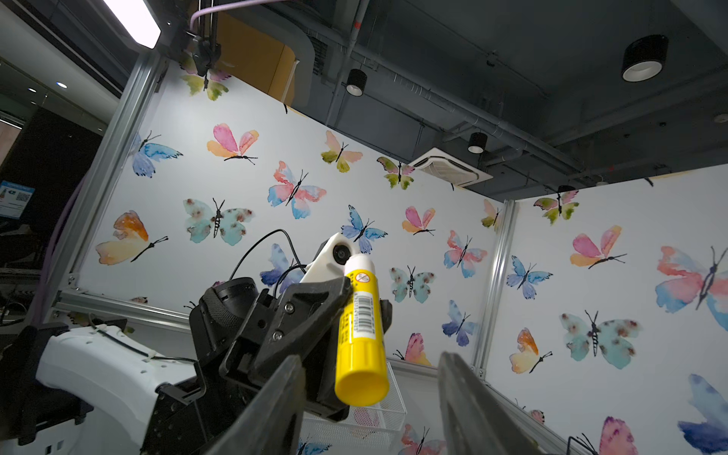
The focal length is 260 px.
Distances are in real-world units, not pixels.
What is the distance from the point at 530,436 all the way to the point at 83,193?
108.1 centimetres

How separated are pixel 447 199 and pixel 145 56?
830mm

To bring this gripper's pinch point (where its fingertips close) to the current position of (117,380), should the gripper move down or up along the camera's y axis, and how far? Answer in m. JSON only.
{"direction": "down", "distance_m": 0.092}

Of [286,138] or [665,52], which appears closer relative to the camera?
[286,138]

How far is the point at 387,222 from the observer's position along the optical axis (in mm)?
770

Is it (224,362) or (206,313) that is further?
(206,313)

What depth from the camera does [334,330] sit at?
0.172 m

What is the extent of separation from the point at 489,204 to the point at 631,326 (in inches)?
17.68

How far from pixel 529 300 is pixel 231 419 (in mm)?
754

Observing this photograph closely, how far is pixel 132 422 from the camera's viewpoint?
0.739ft

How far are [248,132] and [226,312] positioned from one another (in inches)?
21.35

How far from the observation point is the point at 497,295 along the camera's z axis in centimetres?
80.1

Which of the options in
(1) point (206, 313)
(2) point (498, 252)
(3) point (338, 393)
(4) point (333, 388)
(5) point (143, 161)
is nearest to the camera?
(3) point (338, 393)

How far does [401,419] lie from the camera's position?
541 mm

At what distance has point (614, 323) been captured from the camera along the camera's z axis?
0.524 meters

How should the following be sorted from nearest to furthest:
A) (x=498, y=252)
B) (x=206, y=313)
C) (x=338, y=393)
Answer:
1. (x=338, y=393)
2. (x=206, y=313)
3. (x=498, y=252)

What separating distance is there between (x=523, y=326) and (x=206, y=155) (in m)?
0.924

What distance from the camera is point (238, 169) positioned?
0.640m

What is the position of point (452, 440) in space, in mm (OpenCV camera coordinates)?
(26, 60, 77)

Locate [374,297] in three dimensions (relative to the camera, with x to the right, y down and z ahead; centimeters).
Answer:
(0.5, 4.1, 15.6)

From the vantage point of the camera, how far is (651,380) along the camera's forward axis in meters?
0.452

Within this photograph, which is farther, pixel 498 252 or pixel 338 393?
pixel 498 252

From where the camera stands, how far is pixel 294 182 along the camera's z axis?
27.21 inches

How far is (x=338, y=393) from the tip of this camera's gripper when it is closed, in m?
0.031

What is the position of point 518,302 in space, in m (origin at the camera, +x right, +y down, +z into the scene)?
(0.443, 0.206, 0.738)

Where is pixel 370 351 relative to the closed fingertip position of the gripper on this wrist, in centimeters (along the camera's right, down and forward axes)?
(0.1, 0.6, 2.7)

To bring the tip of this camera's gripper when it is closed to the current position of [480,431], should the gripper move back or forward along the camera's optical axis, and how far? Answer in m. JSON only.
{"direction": "back", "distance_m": 0.031}
